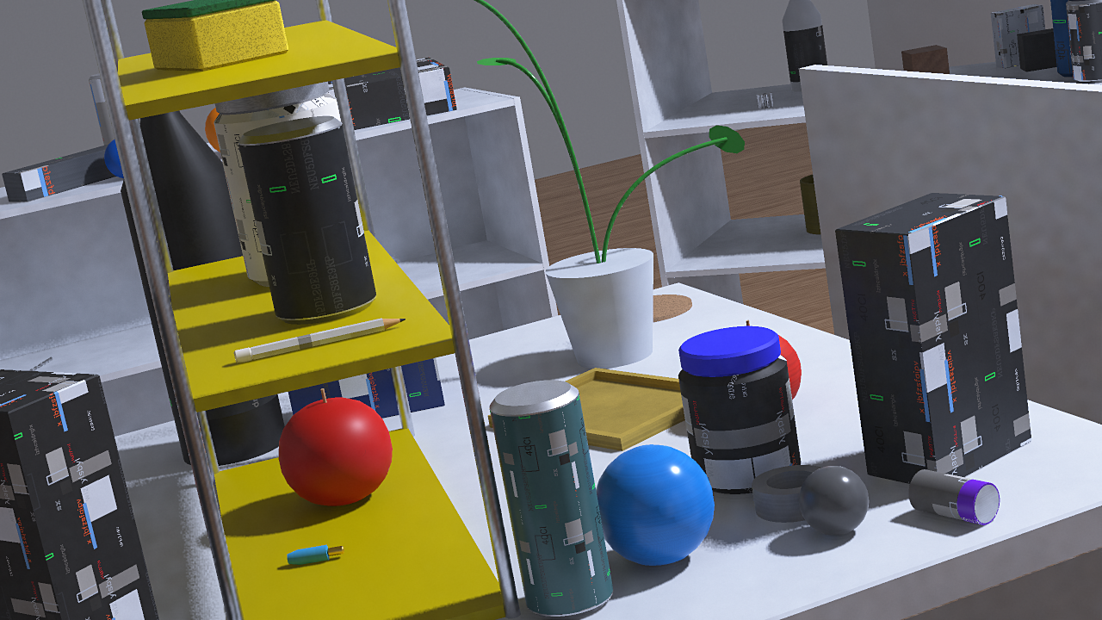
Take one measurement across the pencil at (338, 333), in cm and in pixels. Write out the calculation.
Actual size ≈ 10.3 cm
Edges: (235, 357), (405, 319)
Apparent size = √((405 − 235)² + (357 − 319)²) = 174 px
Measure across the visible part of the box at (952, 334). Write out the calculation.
Actual size ≈ 11.4 cm
Edges: (851, 347), (1018, 326)
Apparent size = √((1018 − 851)² + (347 − 326)²) = 168 px
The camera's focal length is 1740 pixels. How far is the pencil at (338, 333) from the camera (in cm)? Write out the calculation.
Distance = focal length × actual size ÷ apparent size = 1740 × 10.3 ÷ 174 = 103.0 cm
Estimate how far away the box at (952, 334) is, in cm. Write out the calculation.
Distance = focal length × actual size ÷ apparent size = 1740 × 11.4 ÷ 168 = 118.1 cm
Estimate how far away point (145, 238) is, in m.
0.94
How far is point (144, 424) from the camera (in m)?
2.62
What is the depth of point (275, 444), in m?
1.45
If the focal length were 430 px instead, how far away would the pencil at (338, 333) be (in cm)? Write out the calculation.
Distance = focal length × actual size ÷ apparent size = 430 × 10.3 ÷ 174 = 25.5 cm
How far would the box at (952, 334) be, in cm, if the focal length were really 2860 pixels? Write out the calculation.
Distance = focal length × actual size ÷ apparent size = 2860 × 11.4 ÷ 168 = 194.1 cm
